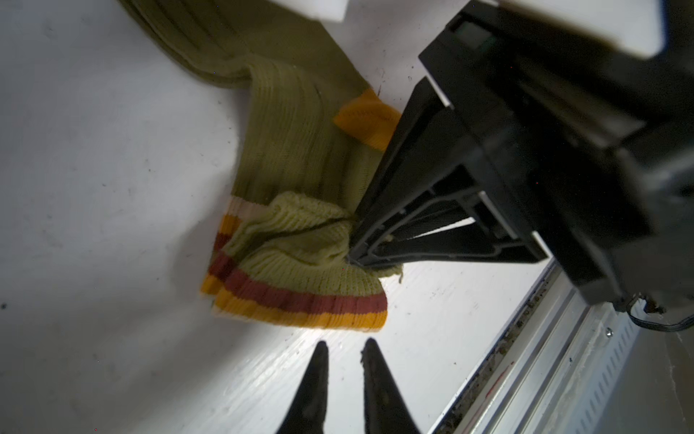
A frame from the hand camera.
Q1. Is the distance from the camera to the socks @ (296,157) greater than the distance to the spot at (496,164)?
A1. yes

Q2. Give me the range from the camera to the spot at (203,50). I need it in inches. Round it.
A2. Around 5 inches.

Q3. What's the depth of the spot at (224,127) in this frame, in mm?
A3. Estimated at 127 millimeters.

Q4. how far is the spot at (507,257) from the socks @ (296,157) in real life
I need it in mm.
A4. I'd say 104 millimeters.

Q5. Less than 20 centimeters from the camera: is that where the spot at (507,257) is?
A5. yes

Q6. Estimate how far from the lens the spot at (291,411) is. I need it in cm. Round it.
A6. Around 6 centimeters.

